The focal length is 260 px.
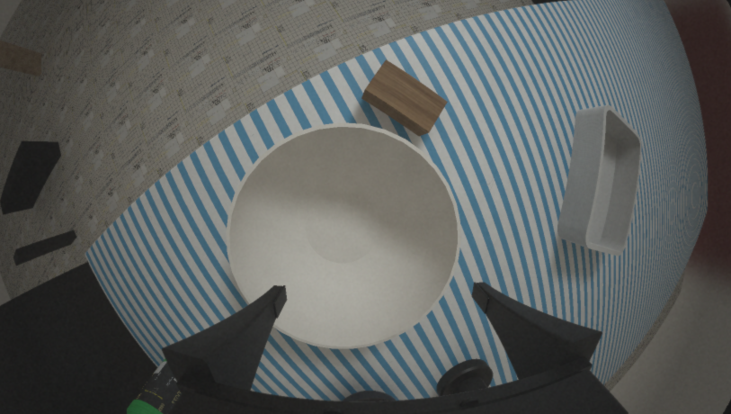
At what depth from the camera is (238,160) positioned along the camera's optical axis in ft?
0.81

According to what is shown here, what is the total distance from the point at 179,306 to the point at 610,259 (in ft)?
2.35

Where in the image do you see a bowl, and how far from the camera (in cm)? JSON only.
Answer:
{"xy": [344, 234], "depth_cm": 26.6}

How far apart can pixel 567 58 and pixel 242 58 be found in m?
1.19

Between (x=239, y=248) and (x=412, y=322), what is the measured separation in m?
0.16

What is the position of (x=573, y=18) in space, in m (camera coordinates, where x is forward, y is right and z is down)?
(0.261, 0.359, -0.320)

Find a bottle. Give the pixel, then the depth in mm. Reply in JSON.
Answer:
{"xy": [156, 396], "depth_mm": 187}

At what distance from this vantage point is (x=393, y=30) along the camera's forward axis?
1012 millimetres

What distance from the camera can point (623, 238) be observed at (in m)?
0.27

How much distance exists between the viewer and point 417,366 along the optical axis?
310mm

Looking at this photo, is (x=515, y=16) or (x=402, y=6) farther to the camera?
(x=402, y=6)

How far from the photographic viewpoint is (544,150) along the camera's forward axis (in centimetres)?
28.5

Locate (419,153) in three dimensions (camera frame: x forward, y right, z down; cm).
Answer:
(18.9, 4.0, -4.0)

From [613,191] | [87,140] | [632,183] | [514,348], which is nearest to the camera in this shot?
[514,348]

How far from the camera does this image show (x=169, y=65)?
903 millimetres

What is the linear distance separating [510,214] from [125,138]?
1.61 metres

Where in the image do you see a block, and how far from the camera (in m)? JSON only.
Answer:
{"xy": [404, 99], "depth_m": 0.225}

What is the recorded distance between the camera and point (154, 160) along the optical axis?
96.9cm

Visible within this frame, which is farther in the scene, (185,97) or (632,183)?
(185,97)

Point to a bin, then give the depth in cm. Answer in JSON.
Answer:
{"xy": [611, 181], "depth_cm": 30.8}

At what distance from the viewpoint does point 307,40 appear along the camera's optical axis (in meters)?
0.98
